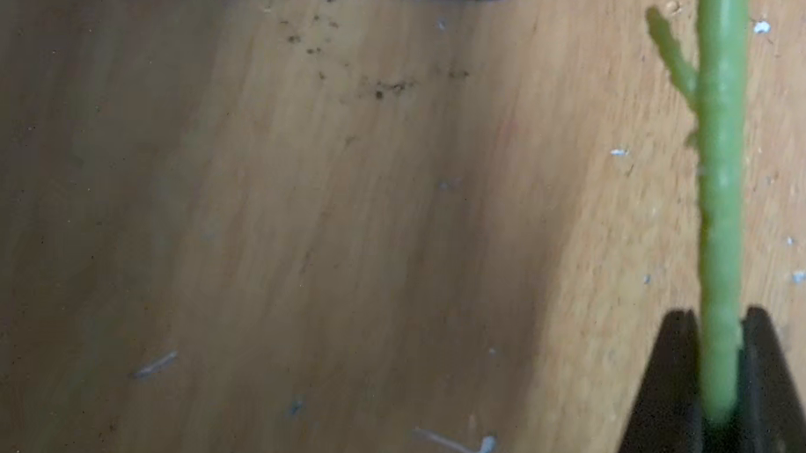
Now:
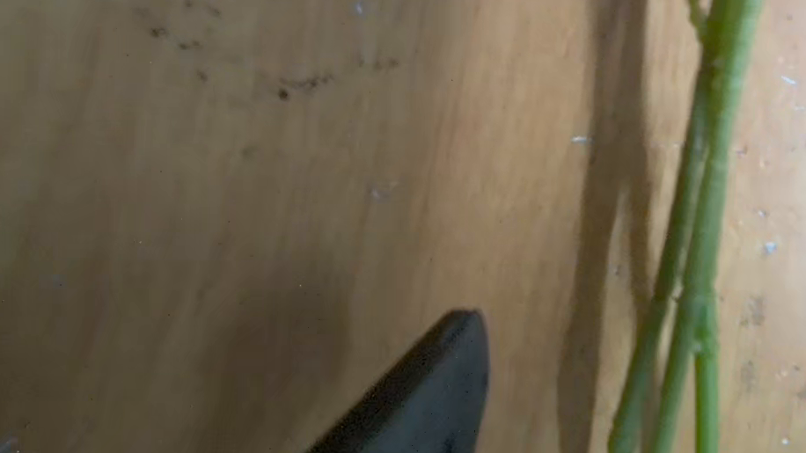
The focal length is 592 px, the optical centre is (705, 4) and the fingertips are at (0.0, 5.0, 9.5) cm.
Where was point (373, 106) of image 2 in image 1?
[446, 110]
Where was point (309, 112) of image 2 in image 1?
[397, 111]
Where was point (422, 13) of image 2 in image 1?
[489, 32]
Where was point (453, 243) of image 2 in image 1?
[504, 236]
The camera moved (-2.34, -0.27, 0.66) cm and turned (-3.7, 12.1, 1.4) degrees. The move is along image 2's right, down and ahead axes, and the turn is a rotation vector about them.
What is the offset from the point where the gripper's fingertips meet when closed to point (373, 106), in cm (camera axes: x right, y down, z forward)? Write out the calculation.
In image 1: (446, 110)
Lens distortion: small
With the camera's turn undone = (446, 110) rotated by (3.7, -12.1, -1.4) degrees = (286, 90)
Parallax in x = 286 - 373 = -87 px
Pixels from centre = 286 - 705 = -419 px
Depth = (focal length · move right - pixels from centre · move ahead) / parallax = (592 · (-2.34) - (-419) · 0.66) / (-87) = (-1385.28 - (-276.54)) / (-87) = -1108.74 / (-87) = 12.7 cm
Right of the camera = (x - centre x) · depth / focal length = (373 - 705) · 12.7 / 592 = -7.1 cm
Down from the camera = (y - centre y) · depth / focal length = (106 - 4) · 12.7 / 592 = 2.2 cm
From the fingertips = (right, down, depth) - fingertips = (-7.1, 2.2, 12.7) - (0.0, 5.0, 9.5) = (-7.1, -2.8, 3.2) cm
Would the fingertips close on that exact spot? no
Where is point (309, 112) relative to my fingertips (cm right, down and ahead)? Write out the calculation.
In image 1: (397, 111)
Lens distortion: small
With the camera's turn undone = (397, 111) rotated by (3.7, -12.1, -1.4) degrees = (223, 95)
Parallax in x = 223 - 309 = -86 px
Pixels from centre = 223 - 705 = -482 px
Depth = (focal length · move right - pixels from centre · move ahead) / parallax = (592 · (-2.34) - (-482) · 0.66) / (-86) = (-1385.28 - (-318.12)) / (-86) = -1067.16 / (-86) = 12.4 cm
Right of the camera ≈ -8.3 cm
Down from the camera ≈ 2.1 cm
From the fingertips = (right, down, depth) - fingertips = (-8.3, 2.1, 12.4) - (0.0, 5.0, 9.5) = (-8.3, -2.9, 2.9) cm
Would the fingertips close on that exact spot? no
